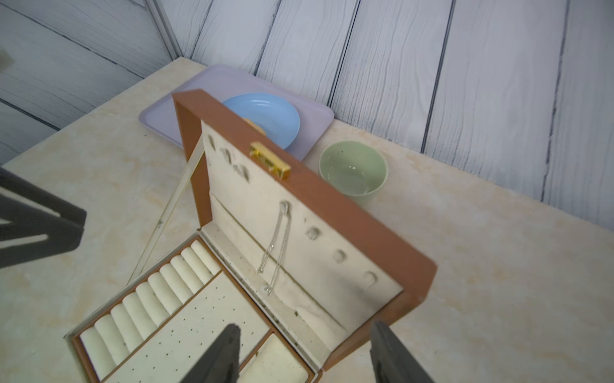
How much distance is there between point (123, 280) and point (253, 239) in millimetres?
230

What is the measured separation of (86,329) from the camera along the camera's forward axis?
8.98 inches

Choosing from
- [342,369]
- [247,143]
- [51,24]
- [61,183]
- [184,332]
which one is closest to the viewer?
[247,143]

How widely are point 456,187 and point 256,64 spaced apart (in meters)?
0.509

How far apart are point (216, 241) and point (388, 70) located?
401 mm

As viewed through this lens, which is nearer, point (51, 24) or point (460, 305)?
point (460, 305)

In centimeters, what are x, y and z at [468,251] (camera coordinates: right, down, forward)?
(26.6, 7.4, 34.6)

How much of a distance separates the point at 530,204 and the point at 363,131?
12.80 inches

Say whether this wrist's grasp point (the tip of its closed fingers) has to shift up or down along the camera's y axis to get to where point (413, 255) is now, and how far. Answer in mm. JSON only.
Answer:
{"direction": "up", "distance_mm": 24}

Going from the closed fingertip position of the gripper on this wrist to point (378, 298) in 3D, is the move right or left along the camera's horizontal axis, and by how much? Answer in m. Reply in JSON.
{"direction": "right", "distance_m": 0.048}

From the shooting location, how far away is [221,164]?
0.680 ft

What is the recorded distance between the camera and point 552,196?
365 mm

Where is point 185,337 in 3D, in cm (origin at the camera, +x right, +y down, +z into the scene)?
(-12.3, 13.2, 22.3)

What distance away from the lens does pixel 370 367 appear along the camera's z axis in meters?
0.268

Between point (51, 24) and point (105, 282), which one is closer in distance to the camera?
point (105, 282)

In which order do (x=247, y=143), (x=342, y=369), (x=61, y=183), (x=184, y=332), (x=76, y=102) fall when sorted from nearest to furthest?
(x=247, y=143) → (x=184, y=332) → (x=342, y=369) → (x=61, y=183) → (x=76, y=102)

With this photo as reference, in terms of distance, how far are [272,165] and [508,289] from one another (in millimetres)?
396

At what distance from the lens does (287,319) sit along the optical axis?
0.233 meters

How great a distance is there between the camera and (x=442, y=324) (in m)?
0.293

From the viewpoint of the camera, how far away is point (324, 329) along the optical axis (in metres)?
0.209

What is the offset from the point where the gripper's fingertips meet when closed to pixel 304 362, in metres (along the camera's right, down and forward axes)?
(0.000, 0.099, 0.120)

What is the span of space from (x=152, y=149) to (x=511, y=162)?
666mm

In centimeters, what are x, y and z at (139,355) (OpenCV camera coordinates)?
(-16.5, 14.4, 21.5)

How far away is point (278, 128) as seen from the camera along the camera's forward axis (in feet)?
1.504

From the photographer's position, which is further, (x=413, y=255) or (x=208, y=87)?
(x=208, y=87)

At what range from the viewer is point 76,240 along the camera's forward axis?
0.452 ft

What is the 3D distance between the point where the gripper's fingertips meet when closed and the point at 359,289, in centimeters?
6.7
